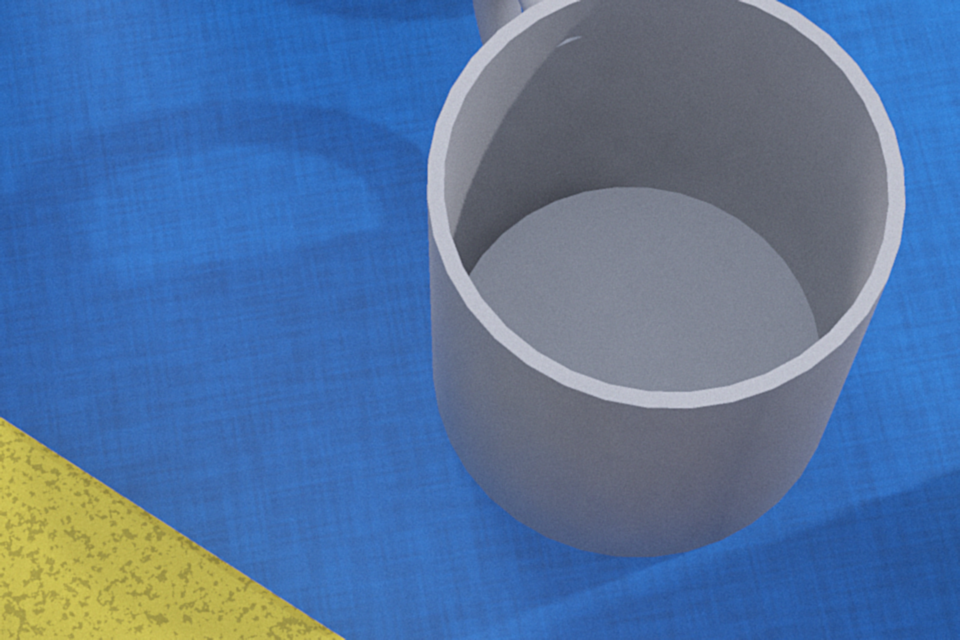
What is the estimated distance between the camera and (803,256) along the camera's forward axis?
53.7cm

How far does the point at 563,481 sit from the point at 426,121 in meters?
0.111

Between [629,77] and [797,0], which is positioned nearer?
[629,77]

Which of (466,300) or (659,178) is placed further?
(659,178)

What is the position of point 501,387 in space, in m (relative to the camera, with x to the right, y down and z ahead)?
(0.004, 0.013, 0.465)

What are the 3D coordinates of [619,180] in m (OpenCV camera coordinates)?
(0.031, -0.031, 0.553)

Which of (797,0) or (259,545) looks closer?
(259,545)

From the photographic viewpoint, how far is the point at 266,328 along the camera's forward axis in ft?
1.797

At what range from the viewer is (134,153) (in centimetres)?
56.3

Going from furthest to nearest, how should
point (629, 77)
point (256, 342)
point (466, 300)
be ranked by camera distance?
point (256, 342) → point (629, 77) → point (466, 300)

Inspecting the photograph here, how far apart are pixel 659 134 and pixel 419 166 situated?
0.200ft

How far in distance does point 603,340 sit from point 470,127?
0.267ft

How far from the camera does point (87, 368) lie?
54.4cm

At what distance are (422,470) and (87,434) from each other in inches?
2.87

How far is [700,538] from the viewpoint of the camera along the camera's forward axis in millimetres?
523

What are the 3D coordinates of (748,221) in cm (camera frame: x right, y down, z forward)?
(5.9, -2.2, 55.1)

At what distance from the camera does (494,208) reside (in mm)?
533

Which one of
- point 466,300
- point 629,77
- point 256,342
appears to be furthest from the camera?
point 256,342

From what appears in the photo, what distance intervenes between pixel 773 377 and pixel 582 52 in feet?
0.280

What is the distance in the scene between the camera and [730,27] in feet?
1.577

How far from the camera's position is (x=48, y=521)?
0.490m

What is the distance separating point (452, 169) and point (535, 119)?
0.124 ft

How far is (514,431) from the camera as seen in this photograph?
0.482 metres
